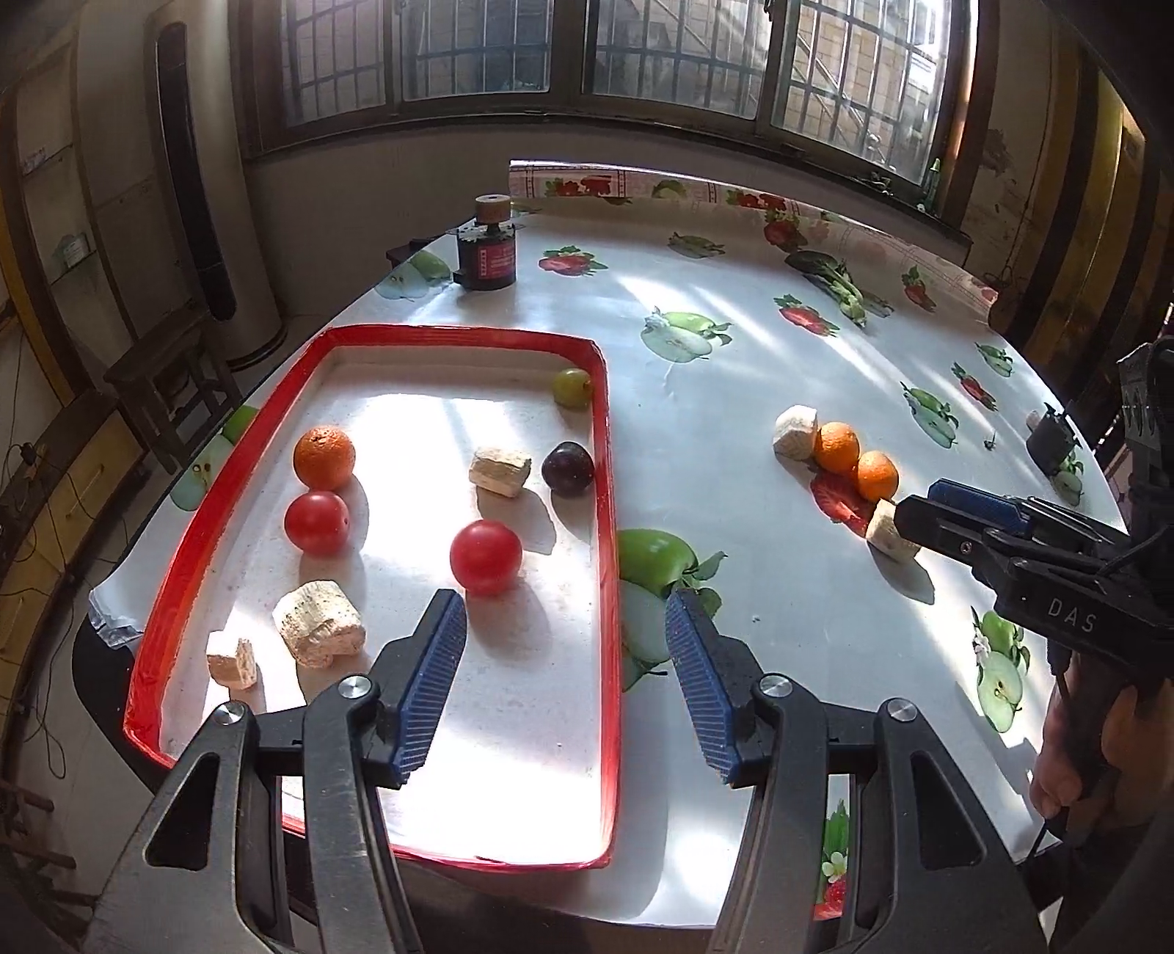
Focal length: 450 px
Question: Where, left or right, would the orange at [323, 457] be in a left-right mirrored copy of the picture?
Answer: right

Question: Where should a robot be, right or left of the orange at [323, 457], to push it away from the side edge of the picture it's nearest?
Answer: left

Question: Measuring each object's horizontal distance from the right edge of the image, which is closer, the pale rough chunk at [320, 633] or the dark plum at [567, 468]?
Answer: the dark plum

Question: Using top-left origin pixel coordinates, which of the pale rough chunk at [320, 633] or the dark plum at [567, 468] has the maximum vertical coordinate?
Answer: the pale rough chunk

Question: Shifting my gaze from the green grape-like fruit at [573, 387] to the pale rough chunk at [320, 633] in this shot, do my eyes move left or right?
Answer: left

